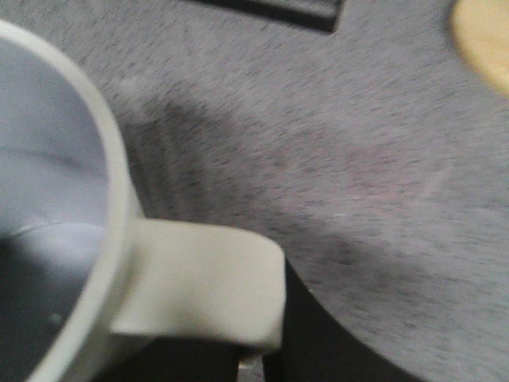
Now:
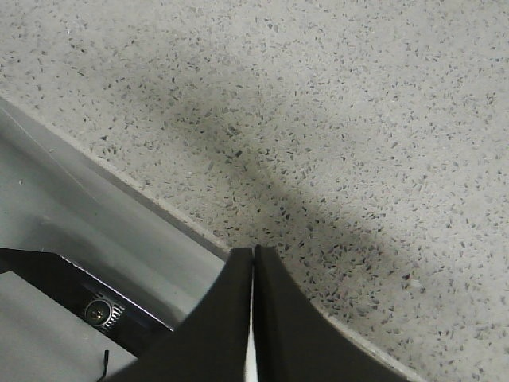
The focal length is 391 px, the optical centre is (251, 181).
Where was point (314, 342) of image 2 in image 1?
on the gripper
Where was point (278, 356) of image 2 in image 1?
on the gripper
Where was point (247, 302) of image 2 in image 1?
on the gripper
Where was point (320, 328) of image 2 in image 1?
on the gripper
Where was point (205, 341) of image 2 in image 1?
on the gripper
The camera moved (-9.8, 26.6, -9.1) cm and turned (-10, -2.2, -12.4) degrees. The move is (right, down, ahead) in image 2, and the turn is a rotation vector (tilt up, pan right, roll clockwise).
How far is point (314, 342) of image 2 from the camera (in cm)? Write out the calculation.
Same point in image 1: it moves with the camera, so can't triangulate
Estimated depth ~ 6.8 cm
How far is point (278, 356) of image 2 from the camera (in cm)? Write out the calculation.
Same point in image 1: it moves with the camera, so can't triangulate
Estimated depth ~ 6.2 cm
